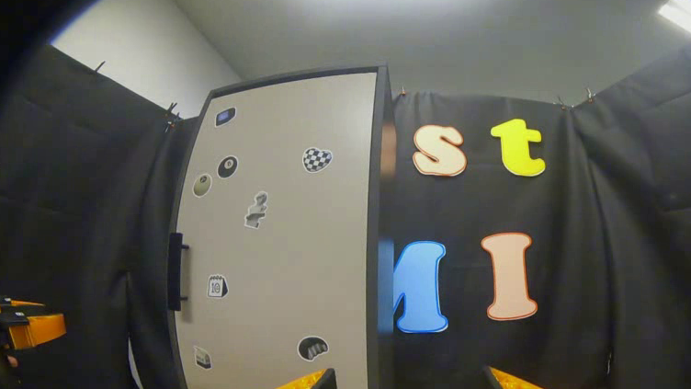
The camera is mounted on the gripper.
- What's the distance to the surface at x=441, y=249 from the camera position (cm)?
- 83.8 cm
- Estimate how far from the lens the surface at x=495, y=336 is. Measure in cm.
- 67.4 cm
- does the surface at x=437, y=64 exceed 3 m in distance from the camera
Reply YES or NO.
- NO
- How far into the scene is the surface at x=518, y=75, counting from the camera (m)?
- 1.084 m
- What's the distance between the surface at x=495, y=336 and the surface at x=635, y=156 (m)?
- 0.757 m
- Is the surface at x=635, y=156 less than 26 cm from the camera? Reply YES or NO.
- NO
